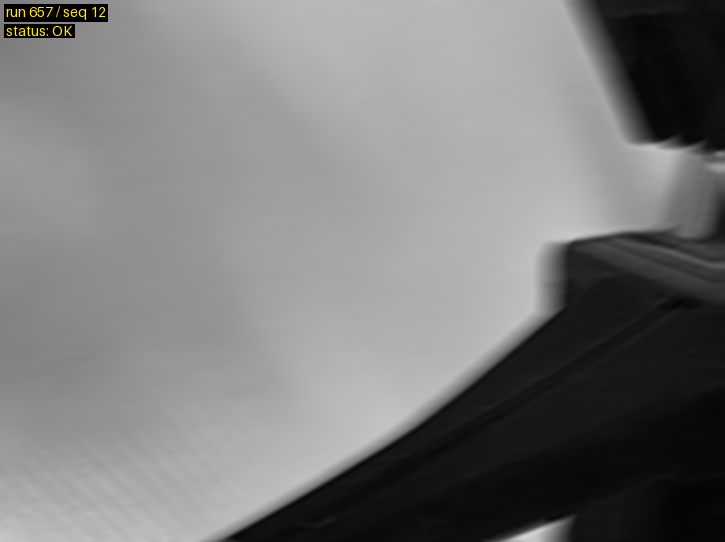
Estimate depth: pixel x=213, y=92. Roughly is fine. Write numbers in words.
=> twenty-three centimetres
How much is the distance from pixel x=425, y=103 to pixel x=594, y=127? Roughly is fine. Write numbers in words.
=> twelve centimetres
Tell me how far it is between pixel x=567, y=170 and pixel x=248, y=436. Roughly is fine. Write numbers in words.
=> nineteen centimetres
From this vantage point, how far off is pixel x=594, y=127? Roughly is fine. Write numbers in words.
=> thirty-nine centimetres
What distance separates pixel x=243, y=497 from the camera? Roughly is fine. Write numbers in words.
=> twenty-three centimetres
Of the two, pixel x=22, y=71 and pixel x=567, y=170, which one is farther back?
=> pixel x=567, y=170
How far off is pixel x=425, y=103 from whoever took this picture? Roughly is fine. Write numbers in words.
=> thirty centimetres
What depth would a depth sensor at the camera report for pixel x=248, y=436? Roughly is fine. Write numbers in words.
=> twenty-three centimetres
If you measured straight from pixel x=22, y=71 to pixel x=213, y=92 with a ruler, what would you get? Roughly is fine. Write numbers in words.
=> six centimetres
